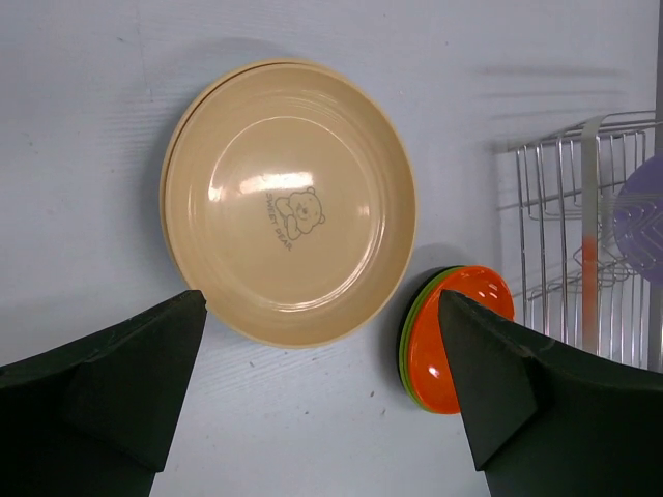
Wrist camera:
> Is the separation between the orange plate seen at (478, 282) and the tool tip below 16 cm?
nope
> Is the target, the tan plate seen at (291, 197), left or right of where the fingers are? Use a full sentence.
In this image, the tan plate seen at (291, 197) sits on the gripper's left.
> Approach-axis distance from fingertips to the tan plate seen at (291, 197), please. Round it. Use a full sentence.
Measured along the approach axis, the fingertips are short of the tan plate seen at (291, 197) by 15 cm.
